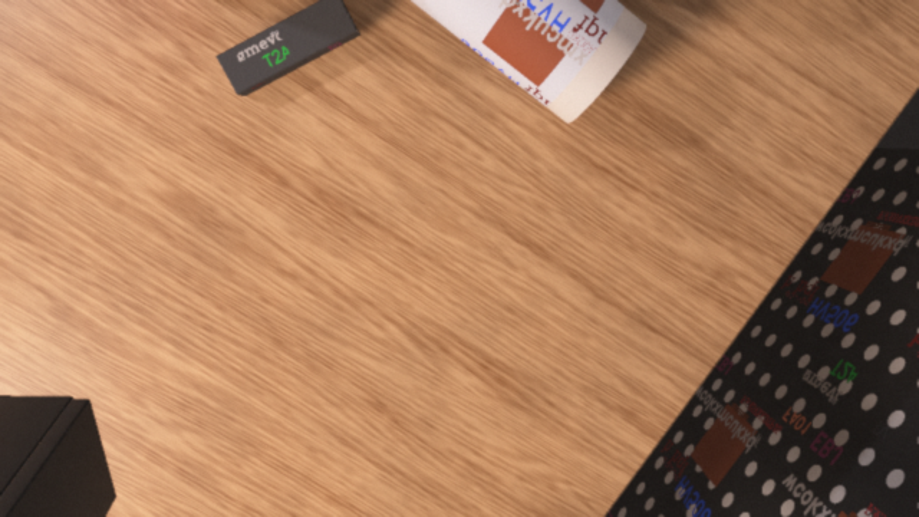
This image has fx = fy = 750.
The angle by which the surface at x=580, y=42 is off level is 2°.
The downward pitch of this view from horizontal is 80°.
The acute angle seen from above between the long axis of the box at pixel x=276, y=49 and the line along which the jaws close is 28°.
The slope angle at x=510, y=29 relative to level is 32°.
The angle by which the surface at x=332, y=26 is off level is 0°.
